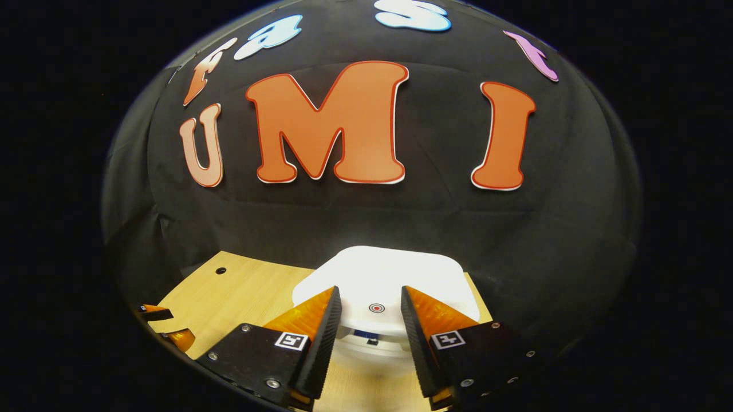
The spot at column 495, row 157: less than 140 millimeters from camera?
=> nope
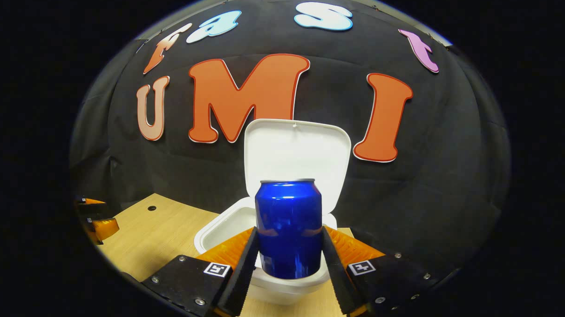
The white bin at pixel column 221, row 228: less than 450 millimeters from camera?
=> yep
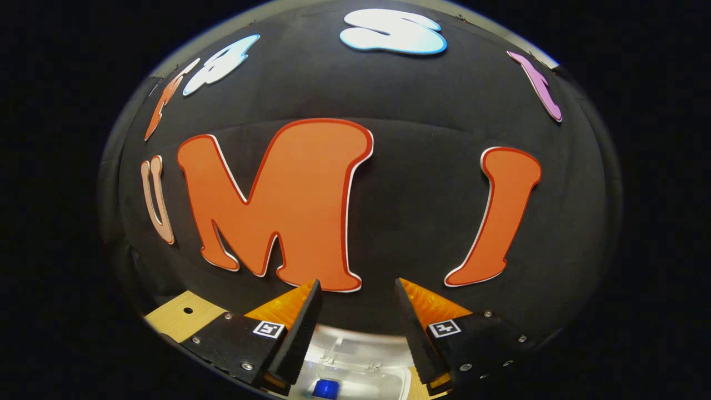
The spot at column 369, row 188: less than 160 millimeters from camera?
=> nope
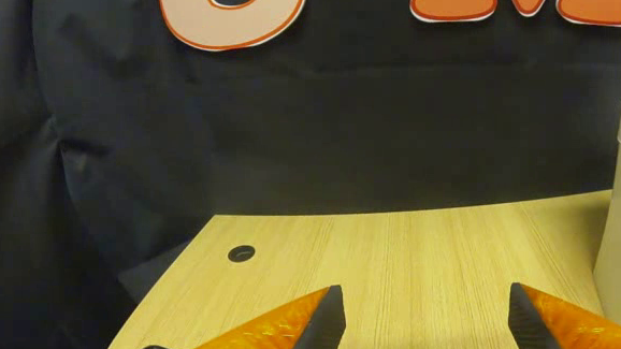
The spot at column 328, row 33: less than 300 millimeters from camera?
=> nope
